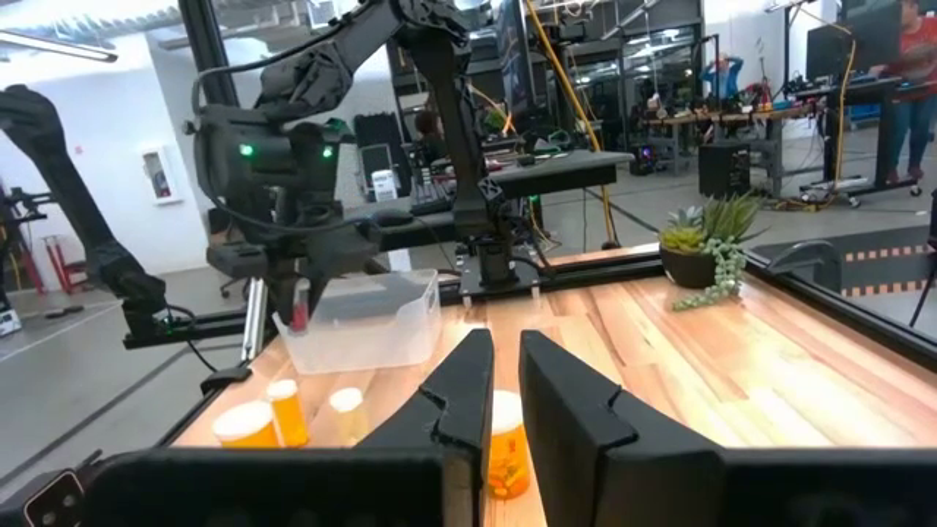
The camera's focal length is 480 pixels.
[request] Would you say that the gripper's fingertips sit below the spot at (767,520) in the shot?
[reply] no
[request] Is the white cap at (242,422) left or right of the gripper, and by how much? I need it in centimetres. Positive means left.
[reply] 19.5
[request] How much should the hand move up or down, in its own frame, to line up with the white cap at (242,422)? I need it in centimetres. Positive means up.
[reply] -20.0
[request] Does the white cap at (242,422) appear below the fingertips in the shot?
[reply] yes
